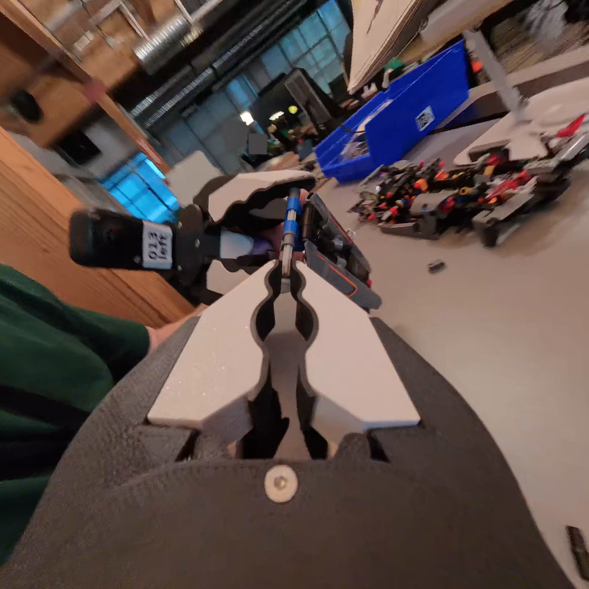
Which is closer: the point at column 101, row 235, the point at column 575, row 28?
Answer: Should be the point at column 101, row 235.
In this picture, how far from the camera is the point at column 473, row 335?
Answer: 22 cm from the camera.
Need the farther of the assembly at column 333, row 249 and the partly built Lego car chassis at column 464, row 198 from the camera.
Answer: The partly built Lego car chassis is farther.
